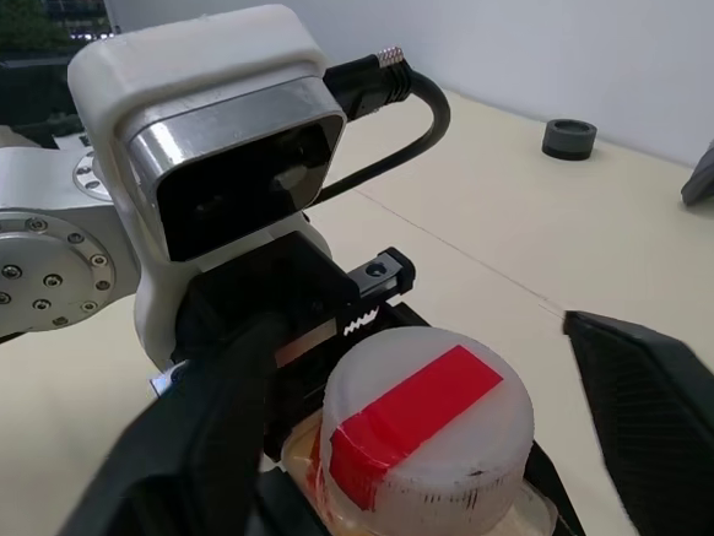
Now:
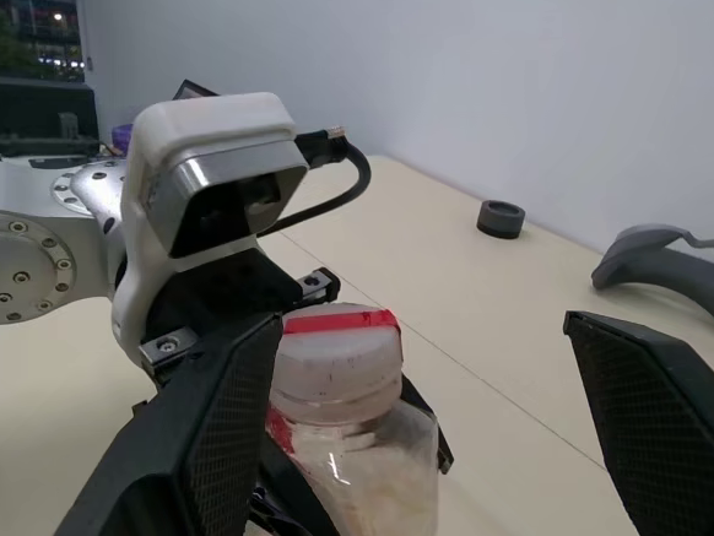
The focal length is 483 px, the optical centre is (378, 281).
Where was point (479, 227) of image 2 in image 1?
[545, 151]
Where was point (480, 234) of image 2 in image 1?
[548, 159]
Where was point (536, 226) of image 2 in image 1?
[608, 143]
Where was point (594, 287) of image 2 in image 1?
[684, 203]
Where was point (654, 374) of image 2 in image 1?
on the gripper
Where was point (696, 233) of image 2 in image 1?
out of view
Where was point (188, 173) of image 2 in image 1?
moved
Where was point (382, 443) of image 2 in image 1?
moved
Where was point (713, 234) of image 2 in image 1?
out of view
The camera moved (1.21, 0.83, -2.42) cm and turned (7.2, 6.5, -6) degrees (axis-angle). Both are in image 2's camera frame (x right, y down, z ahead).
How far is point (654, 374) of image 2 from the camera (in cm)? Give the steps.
In image 1: it moves with the camera, so can't triangulate
Depth ~ 7.2 cm
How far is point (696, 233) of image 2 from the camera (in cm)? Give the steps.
In image 1: out of view, so can't triangulate
Depth ~ 55.9 cm
